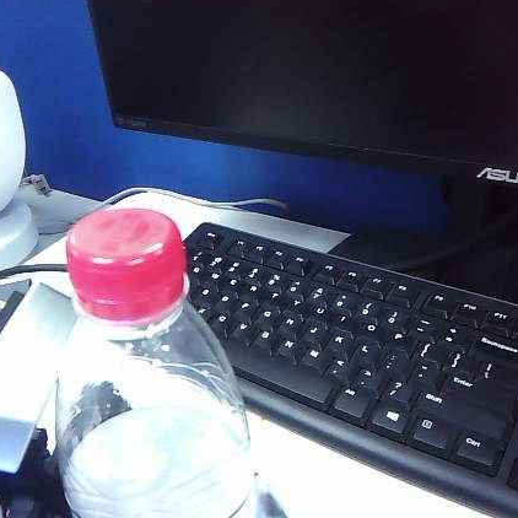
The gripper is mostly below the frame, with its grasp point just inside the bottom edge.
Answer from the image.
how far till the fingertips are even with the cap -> 7.2 cm
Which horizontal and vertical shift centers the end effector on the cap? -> 0.7 cm left and 0.6 cm up
